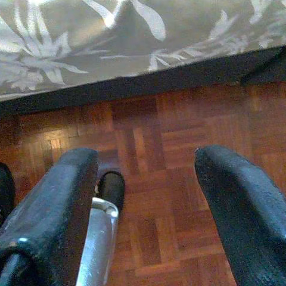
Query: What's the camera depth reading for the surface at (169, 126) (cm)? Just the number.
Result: 69
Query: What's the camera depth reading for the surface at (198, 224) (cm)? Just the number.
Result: 70
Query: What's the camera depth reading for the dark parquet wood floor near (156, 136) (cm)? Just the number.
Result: 69
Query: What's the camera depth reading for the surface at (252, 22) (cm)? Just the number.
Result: 32
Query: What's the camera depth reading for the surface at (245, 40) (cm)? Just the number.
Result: 37
